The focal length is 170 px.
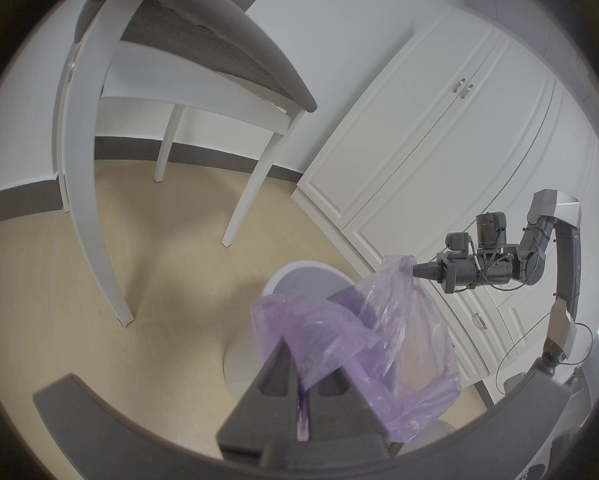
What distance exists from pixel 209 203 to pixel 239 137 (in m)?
0.412

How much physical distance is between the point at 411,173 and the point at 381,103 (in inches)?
15.19

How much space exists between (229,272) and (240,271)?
3.6cm

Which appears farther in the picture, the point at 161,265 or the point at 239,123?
the point at 239,123

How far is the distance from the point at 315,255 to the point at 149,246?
0.607 meters

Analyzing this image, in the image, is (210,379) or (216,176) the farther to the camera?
(216,176)

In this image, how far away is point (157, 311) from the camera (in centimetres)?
25.9

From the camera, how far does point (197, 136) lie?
595mm

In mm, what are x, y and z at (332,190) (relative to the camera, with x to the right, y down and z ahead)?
(173, -260, 860)

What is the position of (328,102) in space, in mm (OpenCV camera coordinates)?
(174, -842, 848)

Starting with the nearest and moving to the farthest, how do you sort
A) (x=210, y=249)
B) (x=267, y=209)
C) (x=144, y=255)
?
(x=144, y=255)
(x=210, y=249)
(x=267, y=209)

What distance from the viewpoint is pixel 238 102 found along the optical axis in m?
0.152

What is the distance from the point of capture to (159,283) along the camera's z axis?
11.72 inches

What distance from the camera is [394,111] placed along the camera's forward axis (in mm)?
606

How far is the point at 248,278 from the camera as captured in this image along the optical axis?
1.498 ft

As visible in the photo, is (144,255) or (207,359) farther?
(144,255)

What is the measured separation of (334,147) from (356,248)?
0.541 metres

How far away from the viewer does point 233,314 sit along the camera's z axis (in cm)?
36.0

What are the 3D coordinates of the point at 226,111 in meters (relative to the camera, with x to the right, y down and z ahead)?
(-0.081, -0.142, 0.149)

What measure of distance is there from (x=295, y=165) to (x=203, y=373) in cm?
122.8

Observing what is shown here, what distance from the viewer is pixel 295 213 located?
914 mm

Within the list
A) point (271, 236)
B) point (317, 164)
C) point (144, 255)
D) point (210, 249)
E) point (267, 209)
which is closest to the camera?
point (144, 255)

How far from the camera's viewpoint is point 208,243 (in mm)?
454
